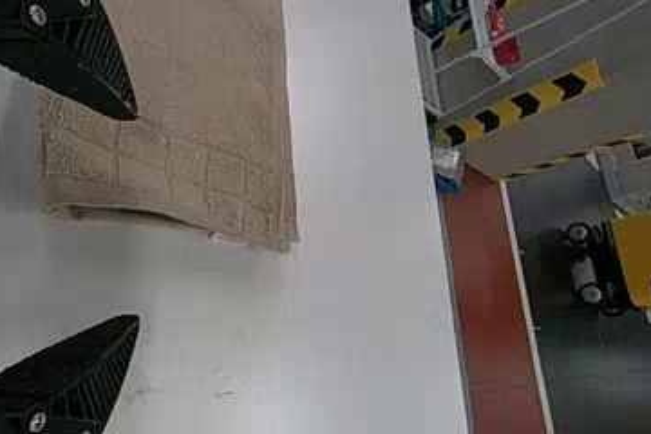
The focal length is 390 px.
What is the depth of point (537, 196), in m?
3.270
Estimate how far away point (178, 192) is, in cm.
22.3
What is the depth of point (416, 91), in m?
0.489
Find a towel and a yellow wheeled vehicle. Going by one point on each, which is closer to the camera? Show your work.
Towel: at (190, 167), depth: about 24.4 cm
Yellow wheeled vehicle: at (621, 275), depth: about 314.0 cm
Depths: 24.4 < 314.0
Closer to the camera: towel
